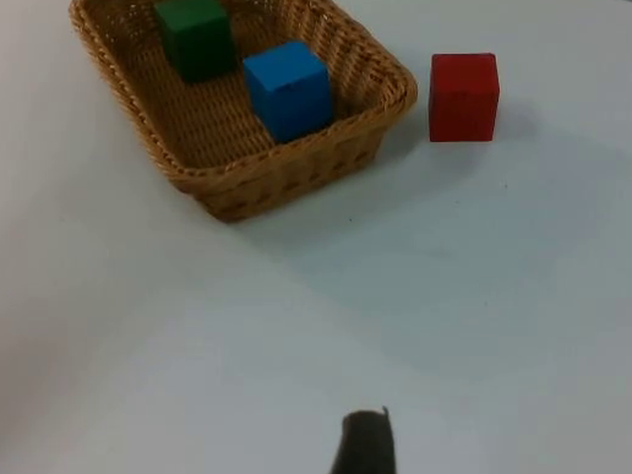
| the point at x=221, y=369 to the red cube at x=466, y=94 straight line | 27.1 centimetres |
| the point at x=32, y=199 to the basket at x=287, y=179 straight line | 20.1 centimetres |
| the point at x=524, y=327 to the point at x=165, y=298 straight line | 23.5 centimetres |
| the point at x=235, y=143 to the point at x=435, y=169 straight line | 15.7 centimetres |
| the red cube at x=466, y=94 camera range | 55.8 centimetres |
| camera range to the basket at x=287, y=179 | 52.9 centimetres |
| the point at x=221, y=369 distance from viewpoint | 46.0 centimetres |
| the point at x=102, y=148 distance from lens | 61.1 centimetres |
